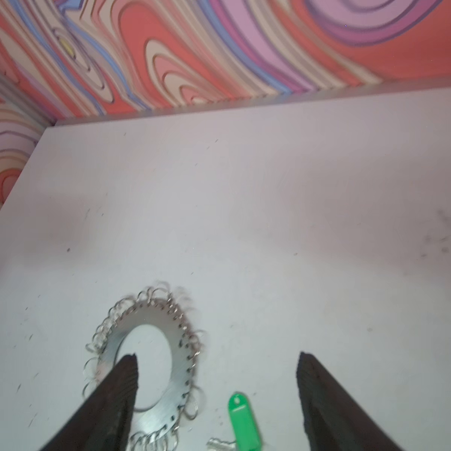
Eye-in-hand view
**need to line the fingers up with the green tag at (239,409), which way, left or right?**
right

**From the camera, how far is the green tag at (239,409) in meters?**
0.249

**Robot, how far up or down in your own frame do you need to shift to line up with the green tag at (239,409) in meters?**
down: 0.175

